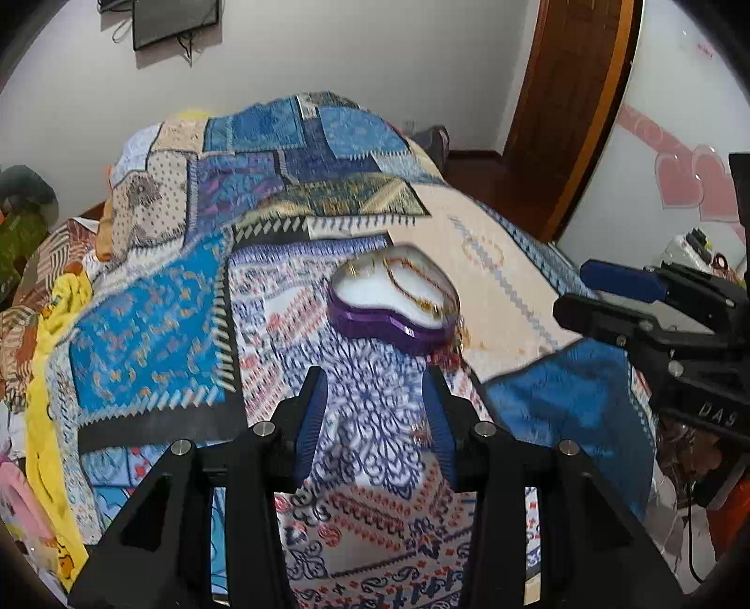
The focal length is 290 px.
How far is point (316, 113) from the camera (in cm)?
62.6
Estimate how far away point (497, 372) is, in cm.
20.4
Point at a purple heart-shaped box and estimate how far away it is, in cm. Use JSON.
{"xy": [389, 328], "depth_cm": 20.6}
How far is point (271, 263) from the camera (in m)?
0.259
